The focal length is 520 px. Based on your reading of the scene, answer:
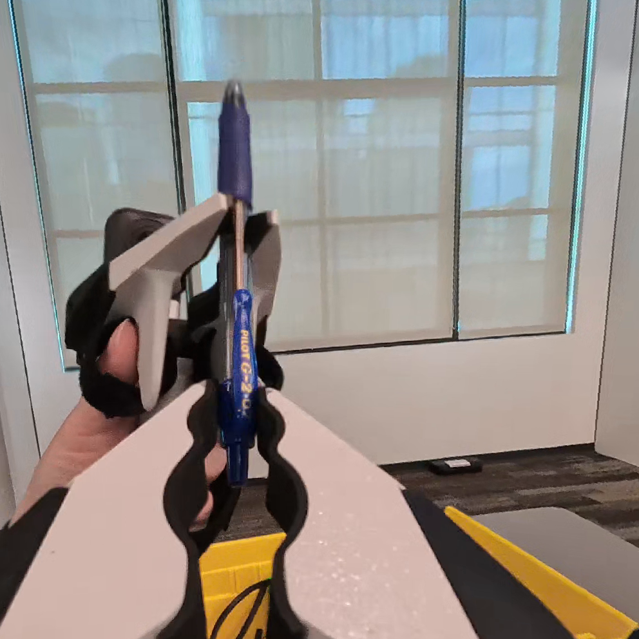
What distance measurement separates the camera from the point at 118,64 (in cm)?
275.7

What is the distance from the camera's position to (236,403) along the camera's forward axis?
0.13 meters

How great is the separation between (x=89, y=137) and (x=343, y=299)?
1.56 meters

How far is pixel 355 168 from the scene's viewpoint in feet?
10.19

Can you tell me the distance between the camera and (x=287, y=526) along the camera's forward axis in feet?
0.32

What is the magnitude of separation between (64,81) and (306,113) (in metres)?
1.22

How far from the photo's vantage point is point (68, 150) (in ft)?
8.82

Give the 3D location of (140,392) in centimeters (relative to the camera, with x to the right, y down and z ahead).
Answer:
(-7.4, 3.0, 20.1)

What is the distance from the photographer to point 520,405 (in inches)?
131.13

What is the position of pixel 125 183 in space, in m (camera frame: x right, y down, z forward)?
(-1.033, -0.668, 2.763)

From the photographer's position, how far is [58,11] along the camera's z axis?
8.803 feet

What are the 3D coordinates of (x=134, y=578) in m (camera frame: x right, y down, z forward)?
(-0.027, 0.038, 0.067)

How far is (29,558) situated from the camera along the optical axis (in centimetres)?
6.8

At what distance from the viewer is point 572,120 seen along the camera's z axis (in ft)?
11.32
